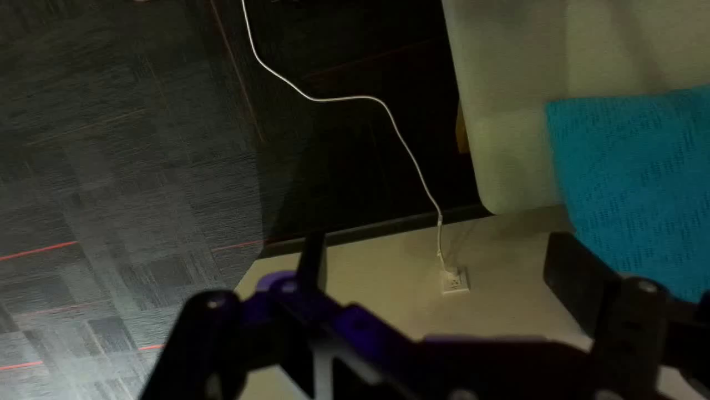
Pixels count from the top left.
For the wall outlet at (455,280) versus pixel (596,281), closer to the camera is pixel (596,281).
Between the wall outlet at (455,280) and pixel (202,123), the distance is 115.8 cm.
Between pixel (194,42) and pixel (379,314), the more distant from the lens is pixel (194,42).
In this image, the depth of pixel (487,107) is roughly 94.0 cm.
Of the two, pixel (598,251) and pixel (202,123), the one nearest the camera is pixel (598,251).
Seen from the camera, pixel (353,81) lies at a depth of 149.9 cm.
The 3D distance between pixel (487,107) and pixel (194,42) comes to 114.0 cm.
